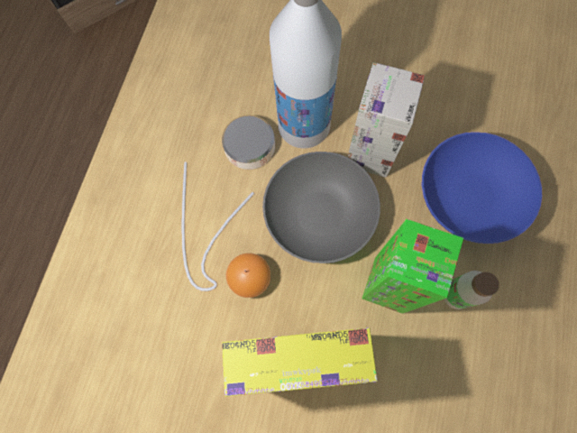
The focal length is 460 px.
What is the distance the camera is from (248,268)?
0.65 m

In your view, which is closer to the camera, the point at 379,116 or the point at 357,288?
the point at 379,116

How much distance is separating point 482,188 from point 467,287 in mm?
205

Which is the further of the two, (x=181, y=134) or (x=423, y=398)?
(x=181, y=134)

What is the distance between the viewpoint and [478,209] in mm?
723

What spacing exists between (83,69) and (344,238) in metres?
1.42

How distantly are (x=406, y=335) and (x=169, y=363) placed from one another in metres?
0.35

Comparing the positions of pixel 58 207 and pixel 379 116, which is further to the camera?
pixel 58 207

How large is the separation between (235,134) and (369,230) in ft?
0.86

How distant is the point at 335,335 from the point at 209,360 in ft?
0.88

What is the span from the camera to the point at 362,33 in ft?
2.71

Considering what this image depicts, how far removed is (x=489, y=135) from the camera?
2.330ft

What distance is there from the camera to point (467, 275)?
2.009 ft

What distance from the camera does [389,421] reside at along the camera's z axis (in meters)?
0.64

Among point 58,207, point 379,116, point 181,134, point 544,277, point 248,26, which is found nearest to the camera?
point 379,116

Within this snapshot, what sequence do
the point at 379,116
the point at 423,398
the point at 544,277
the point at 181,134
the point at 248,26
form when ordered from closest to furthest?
the point at 379,116 → the point at 423,398 → the point at 544,277 → the point at 181,134 → the point at 248,26

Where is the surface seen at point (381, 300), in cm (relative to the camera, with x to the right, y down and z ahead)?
(13.1, 11.8, 64.1)

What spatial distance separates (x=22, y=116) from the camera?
1645 mm

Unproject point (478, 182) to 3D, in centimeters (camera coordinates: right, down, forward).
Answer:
(30.5, -5.4, 73.6)

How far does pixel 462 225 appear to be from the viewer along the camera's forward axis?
711 mm

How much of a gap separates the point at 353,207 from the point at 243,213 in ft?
0.58

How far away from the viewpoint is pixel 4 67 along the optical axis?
1.71 meters

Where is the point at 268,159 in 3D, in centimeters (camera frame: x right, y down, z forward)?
(-3.3, -9.4, 74.8)
